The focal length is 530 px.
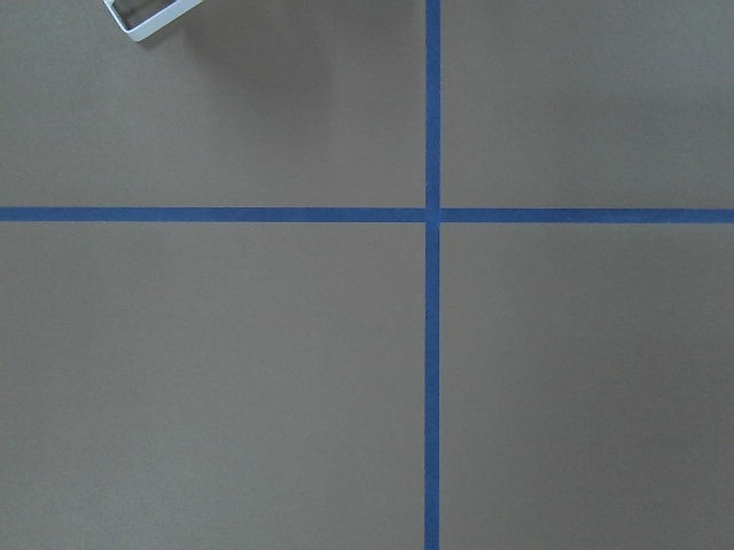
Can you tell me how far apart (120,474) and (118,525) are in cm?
3.5

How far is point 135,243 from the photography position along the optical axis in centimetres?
36.7

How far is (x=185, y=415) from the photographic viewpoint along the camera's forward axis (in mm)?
367

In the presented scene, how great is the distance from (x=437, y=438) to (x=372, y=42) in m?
0.273

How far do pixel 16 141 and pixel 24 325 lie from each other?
128mm

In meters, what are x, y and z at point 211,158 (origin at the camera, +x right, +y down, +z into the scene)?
(-0.107, -0.082, 0.366)

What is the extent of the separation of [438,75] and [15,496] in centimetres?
41.3

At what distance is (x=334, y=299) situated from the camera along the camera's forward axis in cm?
36.4

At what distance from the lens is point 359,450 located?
1.195 feet

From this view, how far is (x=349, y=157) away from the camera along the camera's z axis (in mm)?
364

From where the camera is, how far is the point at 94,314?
36.8 centimetres

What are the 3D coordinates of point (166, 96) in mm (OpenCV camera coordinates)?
(-138, -125, 367)

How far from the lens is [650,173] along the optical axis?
0.360 metres

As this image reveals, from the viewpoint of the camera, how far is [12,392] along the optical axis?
1.211ft

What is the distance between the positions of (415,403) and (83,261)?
0.249 metres

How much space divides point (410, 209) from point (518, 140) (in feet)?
0.286

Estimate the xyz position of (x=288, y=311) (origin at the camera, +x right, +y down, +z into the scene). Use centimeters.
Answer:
(-5.4, 2.3, 36.5)

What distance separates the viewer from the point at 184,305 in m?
0.367
